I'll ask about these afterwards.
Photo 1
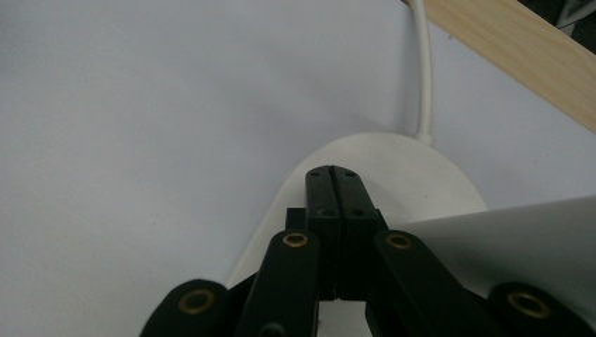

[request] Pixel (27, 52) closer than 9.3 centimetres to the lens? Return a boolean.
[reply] false
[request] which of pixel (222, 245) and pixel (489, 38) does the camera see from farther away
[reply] pixel (489, 38)
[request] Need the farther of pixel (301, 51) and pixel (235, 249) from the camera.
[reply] pixel (301, 51)
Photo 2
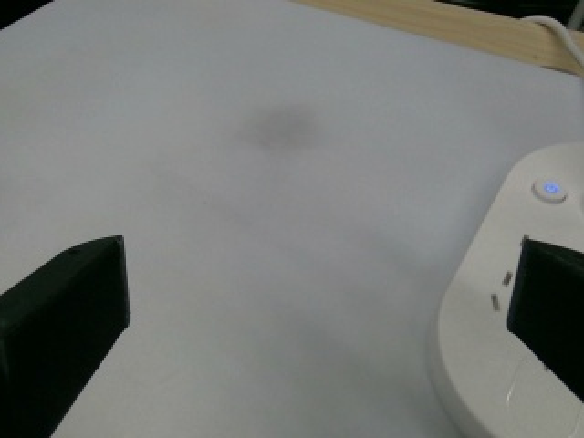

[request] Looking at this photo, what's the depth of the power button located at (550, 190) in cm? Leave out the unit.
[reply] 21.4
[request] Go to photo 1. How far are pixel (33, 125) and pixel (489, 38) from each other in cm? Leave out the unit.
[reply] 27.2
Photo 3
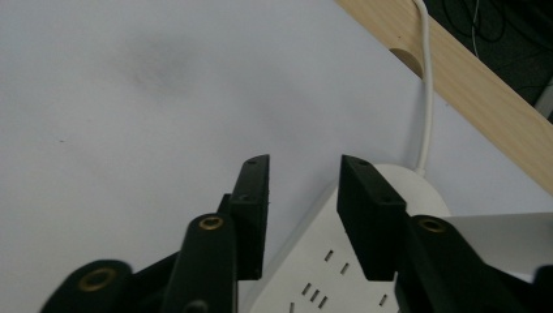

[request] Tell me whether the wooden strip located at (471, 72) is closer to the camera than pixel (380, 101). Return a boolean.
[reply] false
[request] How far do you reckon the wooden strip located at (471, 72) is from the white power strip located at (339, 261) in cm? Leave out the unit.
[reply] 24.5
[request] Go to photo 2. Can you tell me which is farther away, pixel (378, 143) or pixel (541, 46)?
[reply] pixel (541, 46)
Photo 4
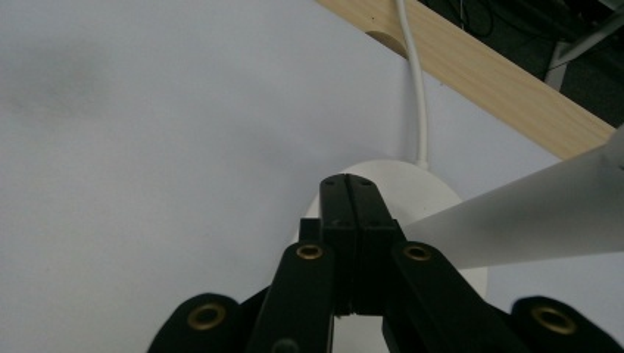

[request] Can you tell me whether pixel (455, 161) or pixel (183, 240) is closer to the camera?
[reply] pixel (183, 240)
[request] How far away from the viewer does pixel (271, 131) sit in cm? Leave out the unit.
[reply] 20.1
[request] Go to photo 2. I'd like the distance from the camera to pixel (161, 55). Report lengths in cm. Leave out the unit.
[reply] 39.2
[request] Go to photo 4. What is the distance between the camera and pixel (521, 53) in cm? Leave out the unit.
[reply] 115.3
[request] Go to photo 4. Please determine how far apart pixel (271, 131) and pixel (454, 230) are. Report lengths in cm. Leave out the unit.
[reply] 12.4
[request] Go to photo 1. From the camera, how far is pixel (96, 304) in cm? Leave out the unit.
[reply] 12.0
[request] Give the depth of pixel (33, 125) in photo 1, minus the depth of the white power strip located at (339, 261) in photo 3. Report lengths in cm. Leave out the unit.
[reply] -4.7
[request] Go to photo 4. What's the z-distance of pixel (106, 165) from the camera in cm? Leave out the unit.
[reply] 17.4
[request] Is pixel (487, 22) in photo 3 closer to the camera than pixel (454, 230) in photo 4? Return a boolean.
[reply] false
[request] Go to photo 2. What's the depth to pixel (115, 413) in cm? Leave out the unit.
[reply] 20.3
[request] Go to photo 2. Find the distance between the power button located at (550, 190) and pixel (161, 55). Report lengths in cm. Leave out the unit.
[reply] 35.5
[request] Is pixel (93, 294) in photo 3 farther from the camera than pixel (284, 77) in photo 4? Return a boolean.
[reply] false
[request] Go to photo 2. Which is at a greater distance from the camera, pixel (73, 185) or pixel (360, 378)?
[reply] pixel (73, 185)
